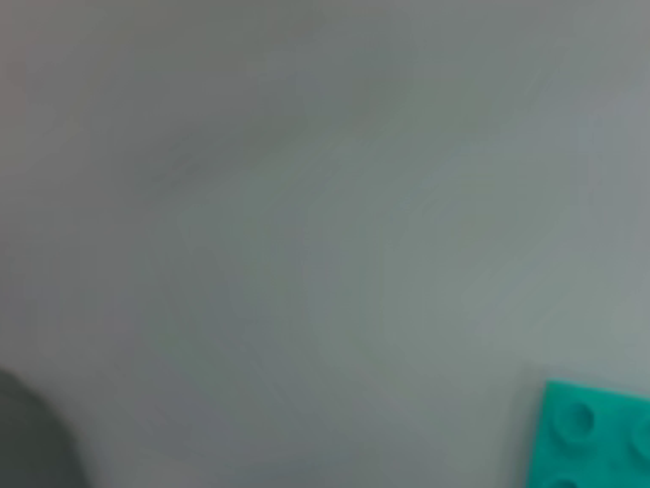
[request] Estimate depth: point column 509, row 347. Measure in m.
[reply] 0.225
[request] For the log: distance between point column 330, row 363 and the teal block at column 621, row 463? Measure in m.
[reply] 0.067
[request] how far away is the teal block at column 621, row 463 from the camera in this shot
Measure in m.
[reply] 0.204
